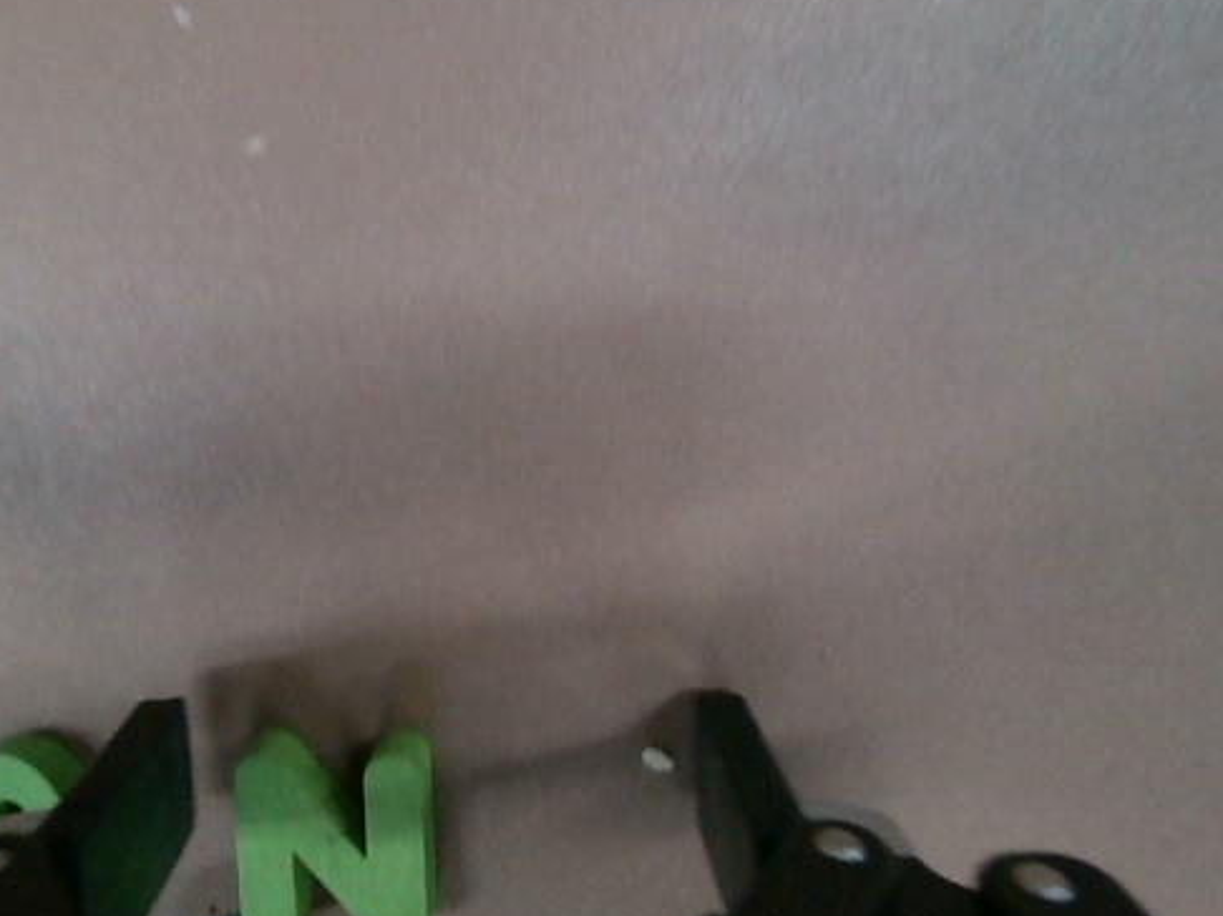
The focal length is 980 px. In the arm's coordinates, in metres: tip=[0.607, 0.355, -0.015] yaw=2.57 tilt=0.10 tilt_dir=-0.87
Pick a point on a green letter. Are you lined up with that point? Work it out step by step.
Green letter: pixel (303, 831)
Where the gripper would land: (442, 723)
Offset right in the picture ~ -0.019 m
Offset up in the picture ~ -0.009 m
Picture right, in the arm's axes = (cos(yaw), sin(yaw)) = (cos(2.57), sin(2.57)) = (-0.841, 0.541)
Picture up, in the arm's axes = (-sin(yaw), cos(yaw)) = (-0.541, -0.841)
Move = offset right * picture right + offset up * picture up = -0.019 * (-0.841, 0.541) + (-0.009) * (-0.541, -0.841) = (0.021, -0.003) m
Target = tip + move = (0.607, 0.355) + (0.021, -0.003) = (0.628, 0.352) m
Distance to move = sqrt(0.021**2 + (-0.003)**2) = 0.021 m
Lined up (within 0.02 m)? 0.021 >= 0.02, so no
